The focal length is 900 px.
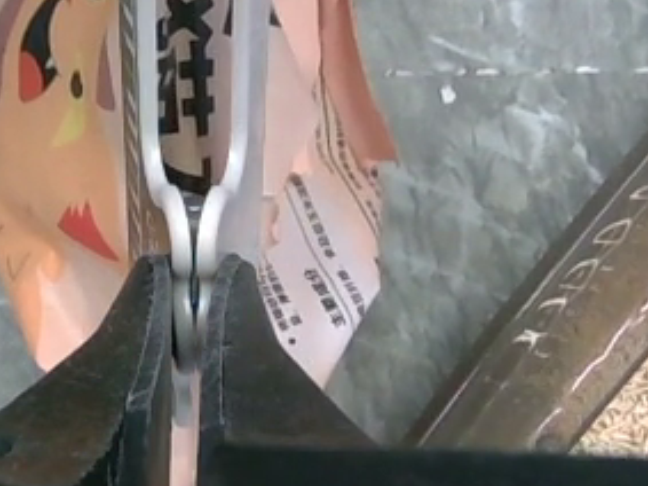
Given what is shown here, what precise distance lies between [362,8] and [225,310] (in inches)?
9.76

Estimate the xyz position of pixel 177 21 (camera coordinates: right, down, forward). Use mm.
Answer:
(-28, -42, 168)

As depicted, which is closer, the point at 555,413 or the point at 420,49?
the point at 555,413

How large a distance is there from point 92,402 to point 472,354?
21.6 cm

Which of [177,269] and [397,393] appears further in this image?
[397,393]

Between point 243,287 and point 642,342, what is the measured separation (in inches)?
6.75

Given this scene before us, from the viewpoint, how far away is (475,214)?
0.352 metres

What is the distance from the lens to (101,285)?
222mm

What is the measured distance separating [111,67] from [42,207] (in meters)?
0.040

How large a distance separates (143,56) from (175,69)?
0.021 meters

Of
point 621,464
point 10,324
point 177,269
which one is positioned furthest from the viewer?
point 10,324

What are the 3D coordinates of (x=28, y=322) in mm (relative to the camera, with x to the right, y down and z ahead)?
(-77, 21, 230)

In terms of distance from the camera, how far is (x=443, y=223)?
350mm

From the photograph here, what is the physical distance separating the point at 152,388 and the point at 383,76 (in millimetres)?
266

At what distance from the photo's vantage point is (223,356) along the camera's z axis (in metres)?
0.101

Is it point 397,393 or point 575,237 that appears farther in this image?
point 397,393

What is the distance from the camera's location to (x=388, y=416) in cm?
34.7

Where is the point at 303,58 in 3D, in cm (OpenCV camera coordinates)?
(-0.6, -5.2, 25.2)

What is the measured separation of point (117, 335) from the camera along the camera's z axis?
0.353 ft

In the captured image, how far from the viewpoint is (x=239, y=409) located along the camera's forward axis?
0.087m

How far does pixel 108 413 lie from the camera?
0.085 m

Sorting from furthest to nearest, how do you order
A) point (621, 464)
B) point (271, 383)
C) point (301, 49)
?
point (301, 49), point (271, 383), point (621, 464)

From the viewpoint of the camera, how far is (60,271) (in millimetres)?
226
